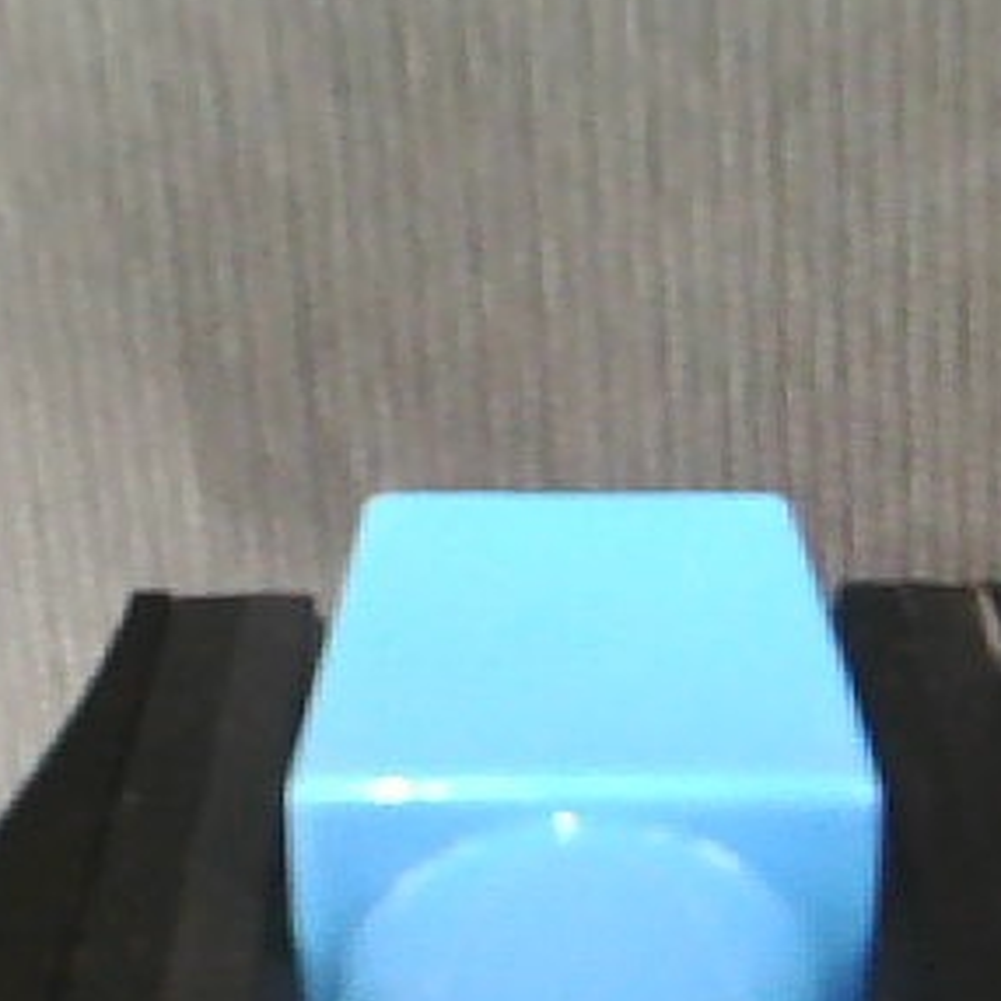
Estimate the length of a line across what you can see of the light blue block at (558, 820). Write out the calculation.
Real size: about 2.8 cm
Edge pixels: (288, 820), (883, 820)
Size in pixels = 883 - 288 = 595 px
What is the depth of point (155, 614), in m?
0.10
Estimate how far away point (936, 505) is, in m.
0.14
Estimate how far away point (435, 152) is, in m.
0.13
